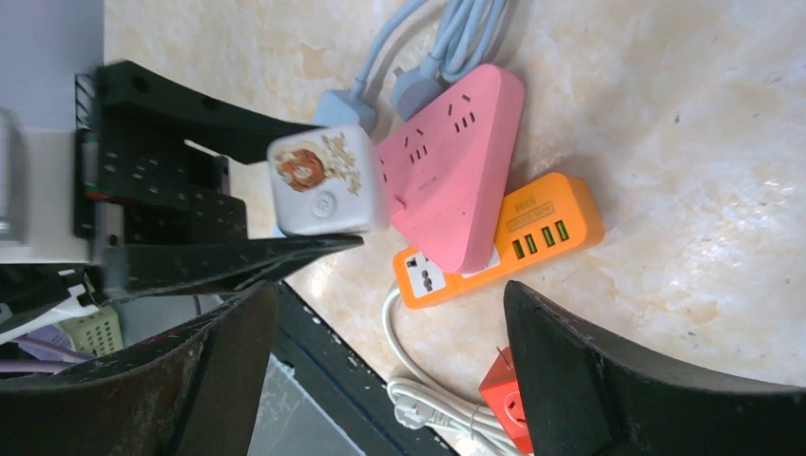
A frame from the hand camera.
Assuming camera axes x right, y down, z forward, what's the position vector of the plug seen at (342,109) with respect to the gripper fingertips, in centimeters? -4.4, -11.7, 17.7
